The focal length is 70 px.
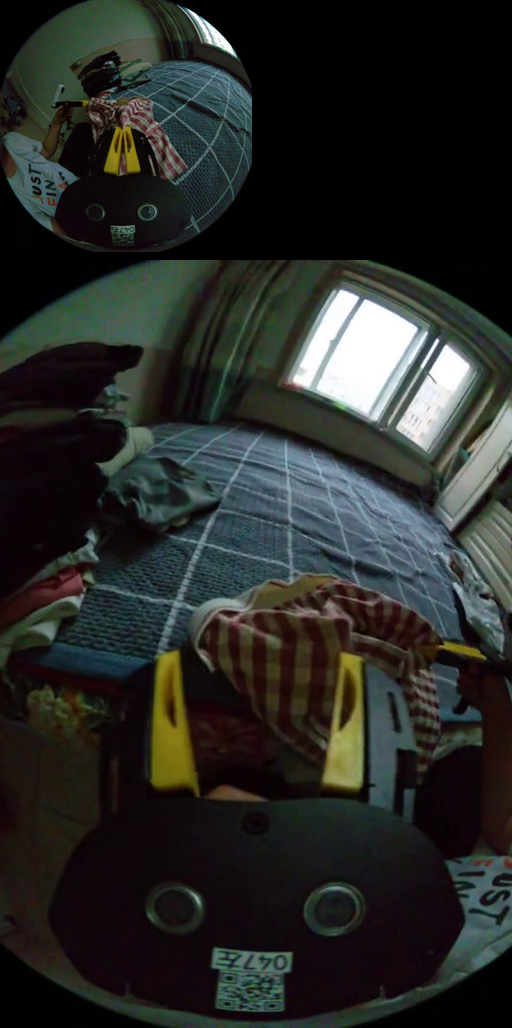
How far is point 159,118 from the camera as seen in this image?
0.366 metres

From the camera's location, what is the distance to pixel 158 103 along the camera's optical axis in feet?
1.404

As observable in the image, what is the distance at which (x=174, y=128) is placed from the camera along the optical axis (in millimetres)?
300

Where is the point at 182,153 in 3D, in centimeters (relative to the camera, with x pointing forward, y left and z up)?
(22.7, -22.0, -10.0)

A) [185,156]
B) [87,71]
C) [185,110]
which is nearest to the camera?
[185,156]

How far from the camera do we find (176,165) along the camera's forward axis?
213 mm

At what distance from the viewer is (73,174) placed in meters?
0.403

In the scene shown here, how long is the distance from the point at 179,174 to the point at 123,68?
1342 millimetres

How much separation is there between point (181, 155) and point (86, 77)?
109.1 centimetres

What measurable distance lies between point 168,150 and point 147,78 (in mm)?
734

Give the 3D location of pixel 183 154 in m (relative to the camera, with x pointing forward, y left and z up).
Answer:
(0.223, -0.223, -0.102)

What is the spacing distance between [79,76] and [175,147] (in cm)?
117.2

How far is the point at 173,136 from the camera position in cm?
28.2

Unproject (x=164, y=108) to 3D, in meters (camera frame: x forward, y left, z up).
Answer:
(0.393, -0.225, 0.117)

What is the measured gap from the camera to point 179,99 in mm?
380

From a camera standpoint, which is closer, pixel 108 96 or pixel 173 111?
pixel 173 111

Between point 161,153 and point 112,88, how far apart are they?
2.782ft

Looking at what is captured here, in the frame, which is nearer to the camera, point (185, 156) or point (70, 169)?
point (185, 156)

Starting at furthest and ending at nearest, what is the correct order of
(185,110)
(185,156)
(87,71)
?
1. (87,71)
2. (185,110)
3. (185,156)

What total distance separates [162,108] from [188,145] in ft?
0.831

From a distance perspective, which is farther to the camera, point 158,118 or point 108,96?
point 108,96

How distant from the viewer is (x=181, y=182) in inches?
6.63

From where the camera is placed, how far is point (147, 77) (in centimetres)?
67.1
